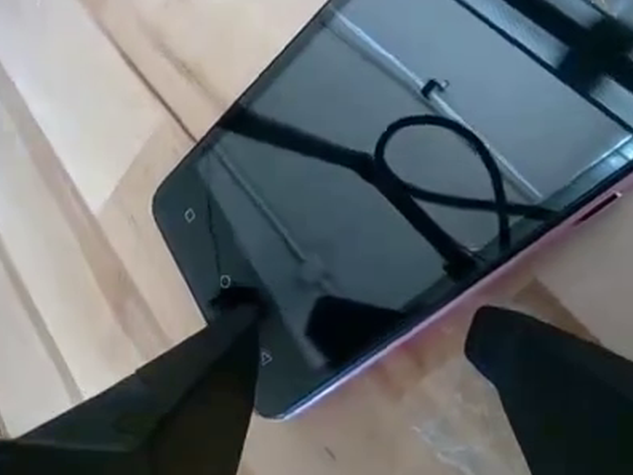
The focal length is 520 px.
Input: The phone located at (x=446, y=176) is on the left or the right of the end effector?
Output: Right.
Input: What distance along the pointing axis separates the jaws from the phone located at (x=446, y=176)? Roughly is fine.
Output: 0.01 m from the fingertips.
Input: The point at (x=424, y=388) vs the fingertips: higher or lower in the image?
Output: In the image, the point at (x=424, y=388) appears lower than the fingertips.
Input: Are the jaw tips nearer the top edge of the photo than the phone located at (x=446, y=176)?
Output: No.
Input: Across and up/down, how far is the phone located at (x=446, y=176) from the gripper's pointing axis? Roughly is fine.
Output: Move 0.01 m right and 0.03 m up.
